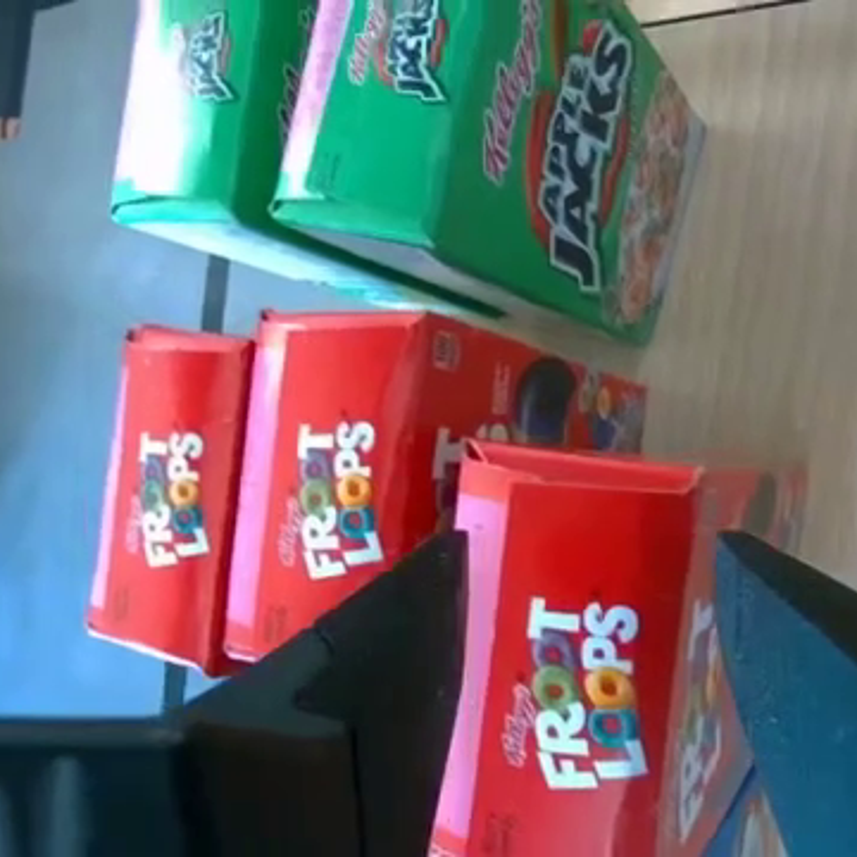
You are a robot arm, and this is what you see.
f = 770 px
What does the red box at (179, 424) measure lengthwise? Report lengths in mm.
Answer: 68 mm
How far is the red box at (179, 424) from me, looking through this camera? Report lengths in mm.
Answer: 157 mm
